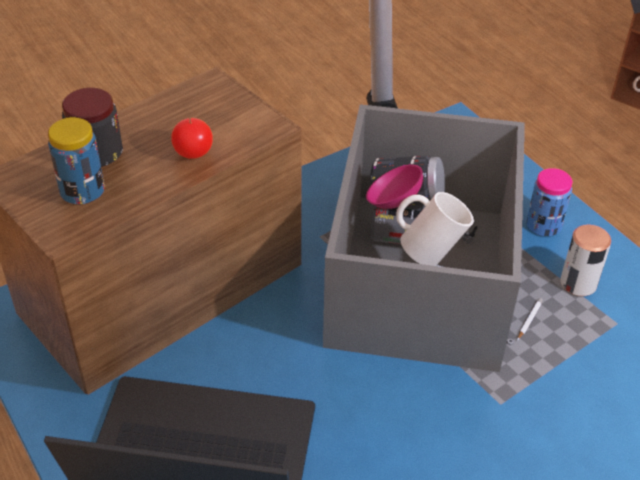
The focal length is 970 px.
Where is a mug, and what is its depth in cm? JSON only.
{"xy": [434, 227], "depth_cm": 159.4}
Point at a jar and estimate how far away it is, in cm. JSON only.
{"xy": [75, 160], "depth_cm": 137.9}
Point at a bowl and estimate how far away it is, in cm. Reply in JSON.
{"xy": [395, 186], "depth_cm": 171.2}
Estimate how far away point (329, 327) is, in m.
1.62
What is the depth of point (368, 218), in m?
1.89
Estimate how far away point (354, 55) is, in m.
3.77
